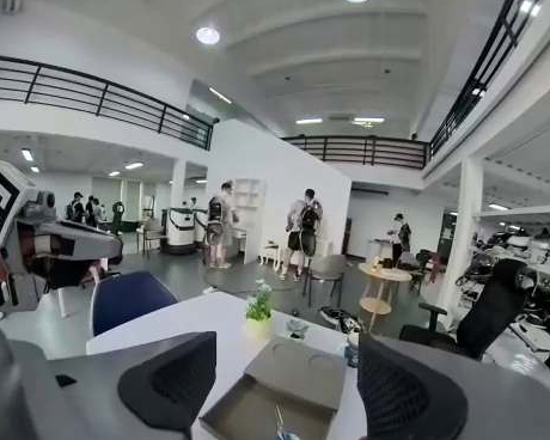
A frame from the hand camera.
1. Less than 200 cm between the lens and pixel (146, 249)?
Nope.
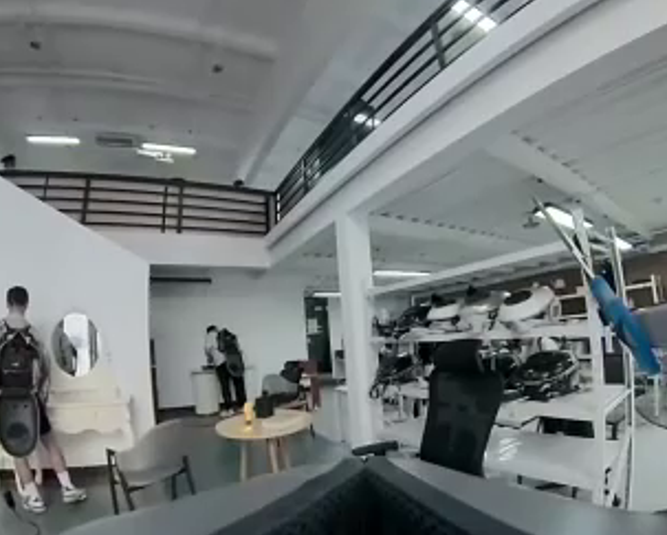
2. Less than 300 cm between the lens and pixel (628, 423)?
Yep.
